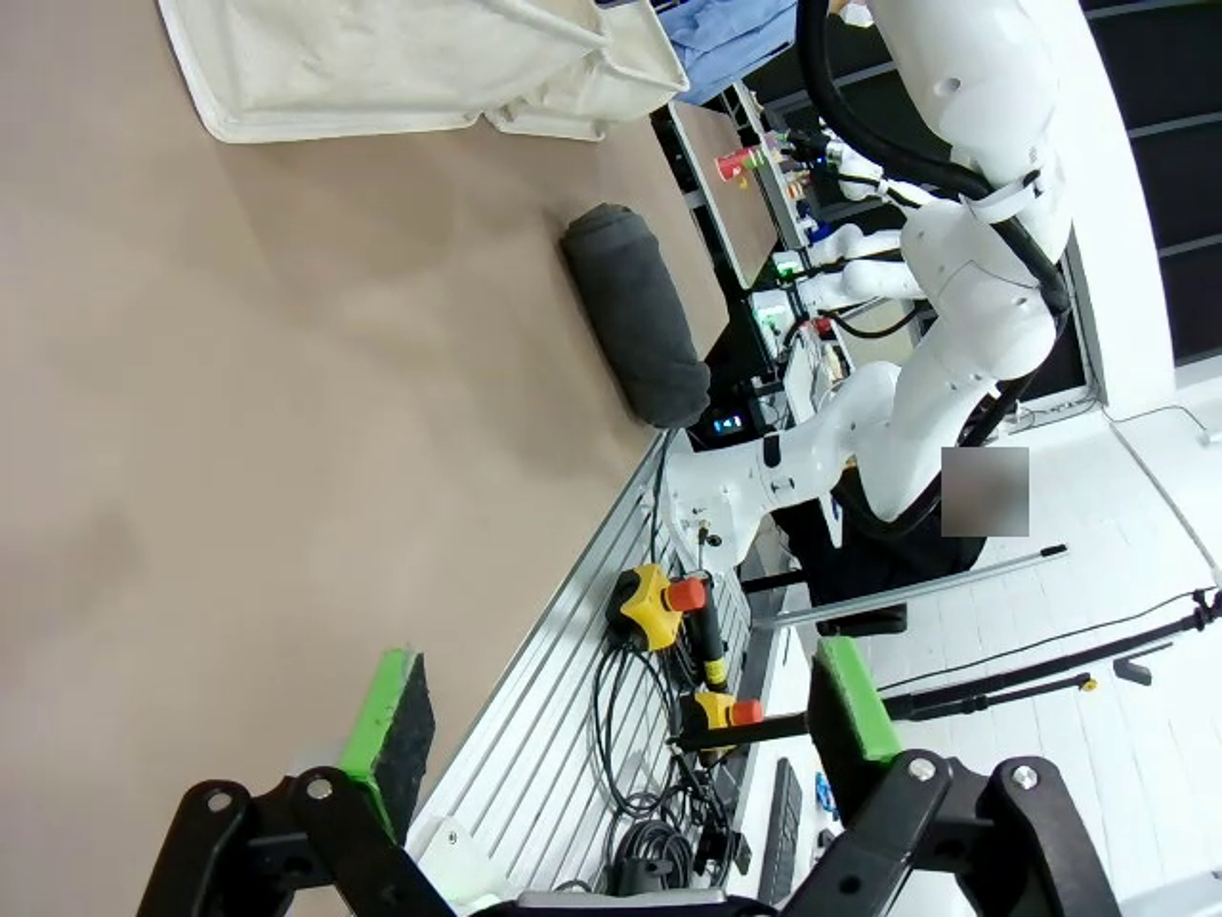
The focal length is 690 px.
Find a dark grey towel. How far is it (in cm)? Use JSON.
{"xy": [608, 247], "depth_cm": 57.2}
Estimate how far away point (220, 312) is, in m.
0.27
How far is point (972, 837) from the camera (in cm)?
9.1
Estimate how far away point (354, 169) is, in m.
0.37
